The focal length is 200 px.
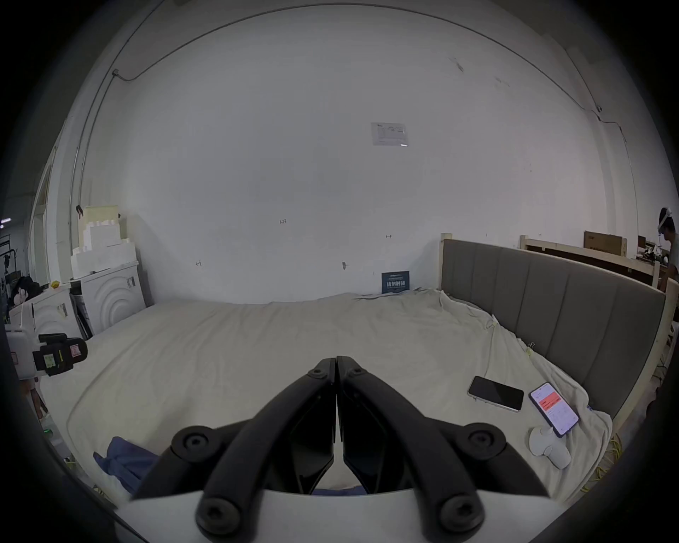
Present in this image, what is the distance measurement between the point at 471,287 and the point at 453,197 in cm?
64.8

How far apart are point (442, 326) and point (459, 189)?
933 millimetres

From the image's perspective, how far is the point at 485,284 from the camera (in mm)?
676

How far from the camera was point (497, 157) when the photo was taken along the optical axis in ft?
3.333

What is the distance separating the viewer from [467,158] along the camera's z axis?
1035mm

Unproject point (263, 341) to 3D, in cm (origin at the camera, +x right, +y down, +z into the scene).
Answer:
(-28.6, 26.0, 69.1)

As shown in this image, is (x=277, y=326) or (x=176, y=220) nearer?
(x=277, y=326)

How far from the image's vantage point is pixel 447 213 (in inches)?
44.10

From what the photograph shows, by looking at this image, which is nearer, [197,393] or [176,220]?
[197,393]

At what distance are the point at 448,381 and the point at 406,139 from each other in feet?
4.153

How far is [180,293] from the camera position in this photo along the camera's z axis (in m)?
1.191

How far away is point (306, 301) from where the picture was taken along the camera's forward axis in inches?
44.47

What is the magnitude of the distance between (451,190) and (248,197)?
4.148 ft

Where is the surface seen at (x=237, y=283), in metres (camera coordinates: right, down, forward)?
(-0.654, 0.075, 1.182)

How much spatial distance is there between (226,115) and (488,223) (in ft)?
6.411

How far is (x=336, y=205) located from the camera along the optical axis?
3.630 feet

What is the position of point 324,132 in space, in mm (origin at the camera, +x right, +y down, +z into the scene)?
(-92, -829, 1009)

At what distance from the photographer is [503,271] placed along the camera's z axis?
1.874 ft

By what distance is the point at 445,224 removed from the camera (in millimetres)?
1135

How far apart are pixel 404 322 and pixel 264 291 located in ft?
2.798

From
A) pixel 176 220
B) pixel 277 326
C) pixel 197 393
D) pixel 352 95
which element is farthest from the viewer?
pixel 176 220

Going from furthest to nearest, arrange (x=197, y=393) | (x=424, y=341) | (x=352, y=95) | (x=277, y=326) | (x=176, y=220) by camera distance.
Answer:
(x=176, y=220)
(x=352, y=95)
(x=277, y=326)
(x=424, y=341)
(x=197, y=393)
